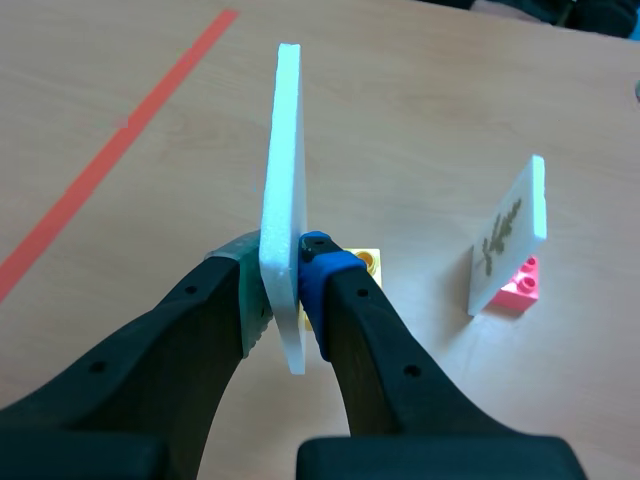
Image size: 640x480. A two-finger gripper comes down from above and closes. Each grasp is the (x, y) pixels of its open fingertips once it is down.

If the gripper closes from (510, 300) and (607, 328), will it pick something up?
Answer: No

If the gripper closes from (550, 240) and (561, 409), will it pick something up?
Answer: No

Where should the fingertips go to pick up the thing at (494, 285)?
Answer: [[472, 216], [556, 237]]

